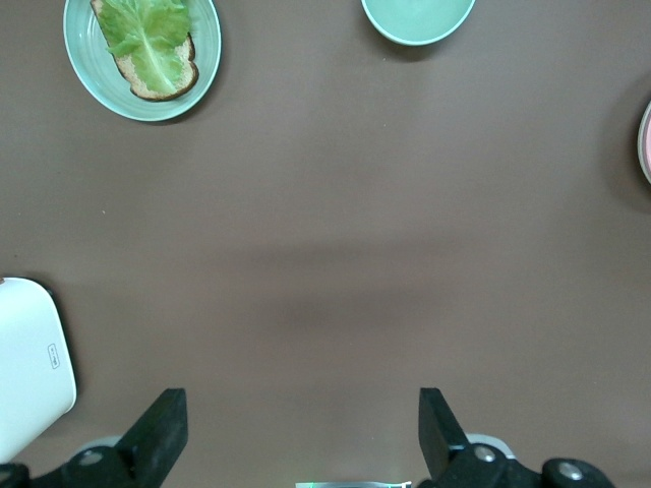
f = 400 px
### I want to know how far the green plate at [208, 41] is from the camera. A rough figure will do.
The green plate at [208, 41] sits about 50 centimeters away.

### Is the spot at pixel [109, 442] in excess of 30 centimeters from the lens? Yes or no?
yes

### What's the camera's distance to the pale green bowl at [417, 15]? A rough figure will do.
48 centimeters, roughly.

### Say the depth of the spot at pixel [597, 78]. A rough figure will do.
The camera is 50 centimeters from the spot at pixel [597, 78].

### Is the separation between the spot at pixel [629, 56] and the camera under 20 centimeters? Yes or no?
no

